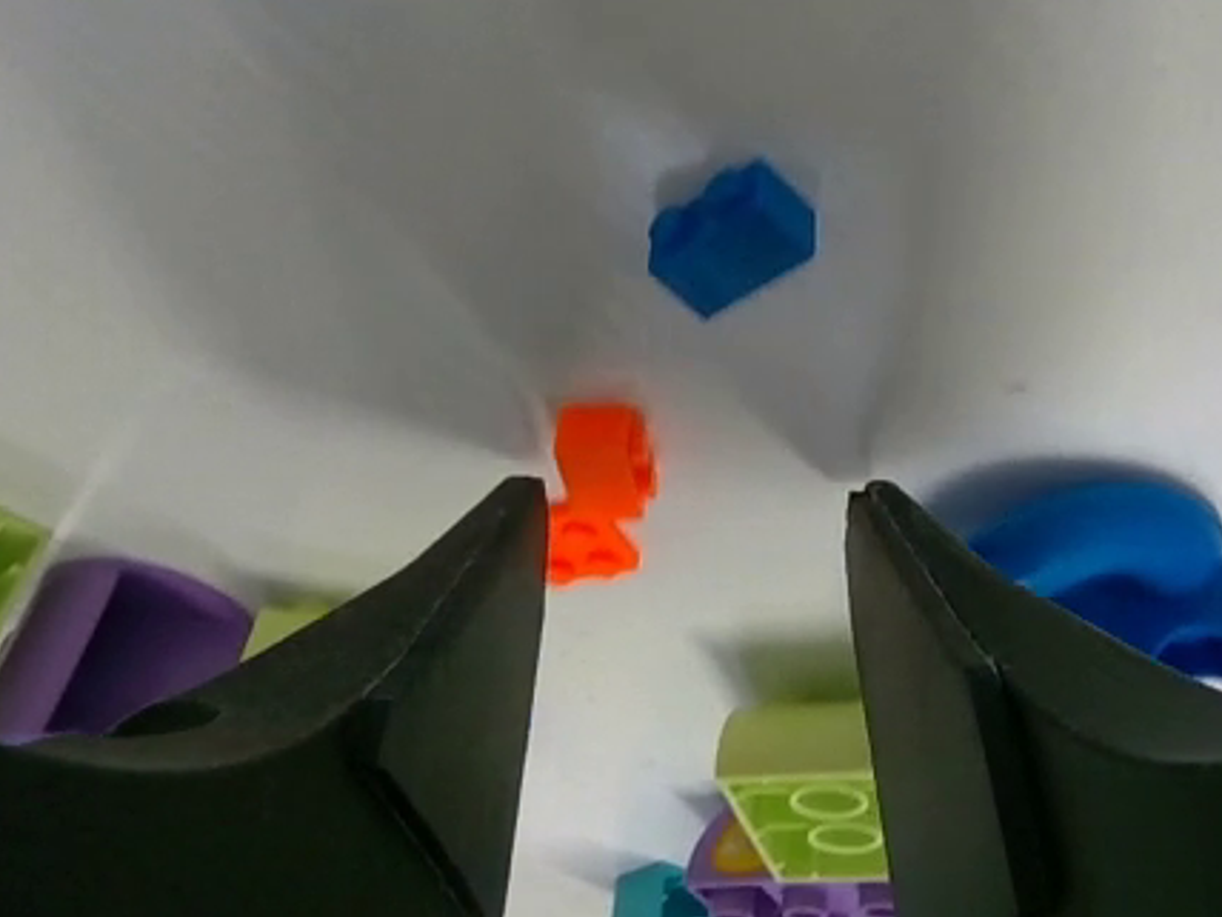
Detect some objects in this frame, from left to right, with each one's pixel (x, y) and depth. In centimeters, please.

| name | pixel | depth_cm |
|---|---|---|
| orange toy block | [581, 544] | 16.5 |
| orange toy block | [603, 452] | 14.7 |
| blue toy block | [746, 229] | 11.7 |
| lime green toy block | [798, 781] | 18.1 |

